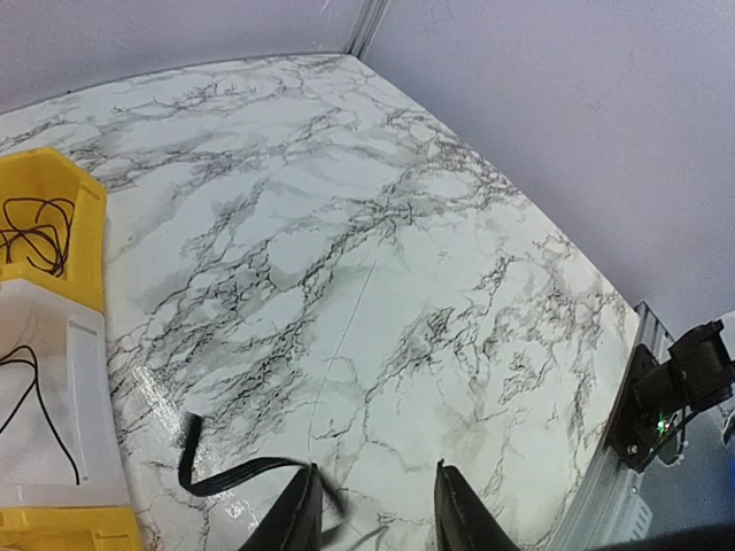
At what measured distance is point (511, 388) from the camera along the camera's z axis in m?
0.333

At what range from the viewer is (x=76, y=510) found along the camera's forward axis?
0.122 metres

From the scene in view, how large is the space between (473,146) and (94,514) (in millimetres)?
690

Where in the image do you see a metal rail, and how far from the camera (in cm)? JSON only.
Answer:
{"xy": [626, 482], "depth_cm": 31.5}

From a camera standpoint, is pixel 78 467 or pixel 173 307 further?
pixel 173 307

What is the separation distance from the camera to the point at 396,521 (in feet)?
0.756

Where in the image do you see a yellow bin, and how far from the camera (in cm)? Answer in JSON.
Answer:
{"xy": [78, 184], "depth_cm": 23.3}

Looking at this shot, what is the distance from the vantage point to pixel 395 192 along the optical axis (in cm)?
43.8

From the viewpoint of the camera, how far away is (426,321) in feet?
1.127

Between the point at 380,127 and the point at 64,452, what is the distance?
51.4cm

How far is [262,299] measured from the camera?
29.7 centimetres

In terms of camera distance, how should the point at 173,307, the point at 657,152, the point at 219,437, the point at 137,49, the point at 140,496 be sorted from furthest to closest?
the point at 657,152
the point at 137,49
the point at 173,307
the point at 219,437
the point at 140,496

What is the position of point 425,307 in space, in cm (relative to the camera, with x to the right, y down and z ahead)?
(4.6, 2.2, 35.3)

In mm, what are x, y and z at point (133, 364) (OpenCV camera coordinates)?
(-165, 56, 227)

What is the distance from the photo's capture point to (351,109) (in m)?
0.524

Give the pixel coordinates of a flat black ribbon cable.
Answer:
[236, 468]

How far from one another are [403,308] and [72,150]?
0.377 meters

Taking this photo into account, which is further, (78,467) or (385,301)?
(385,301)

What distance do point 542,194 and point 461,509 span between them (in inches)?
23.91

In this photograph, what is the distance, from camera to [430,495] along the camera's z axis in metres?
0.250
